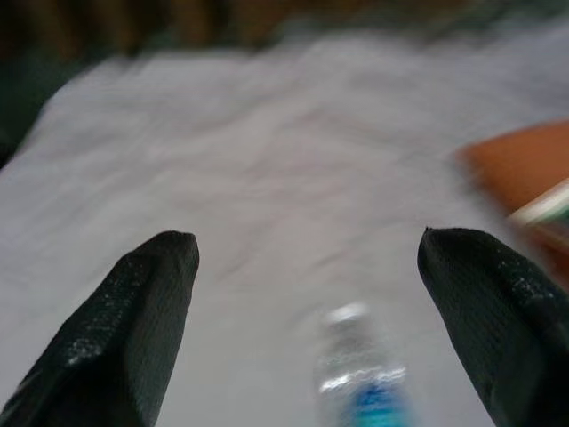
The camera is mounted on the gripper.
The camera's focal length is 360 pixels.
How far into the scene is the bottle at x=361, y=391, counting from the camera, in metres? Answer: Maybe 0.292 m.
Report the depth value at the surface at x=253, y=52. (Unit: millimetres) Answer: Maybe 838 mm.
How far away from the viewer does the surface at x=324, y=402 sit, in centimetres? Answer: 31.0 cm from the camera.
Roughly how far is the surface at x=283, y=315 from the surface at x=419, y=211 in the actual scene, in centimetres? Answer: 23.0 cm or so.
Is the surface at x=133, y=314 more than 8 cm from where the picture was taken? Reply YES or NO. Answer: NO
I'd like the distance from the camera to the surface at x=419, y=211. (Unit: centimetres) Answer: Roughly 47.3 cm from the viewpoint.
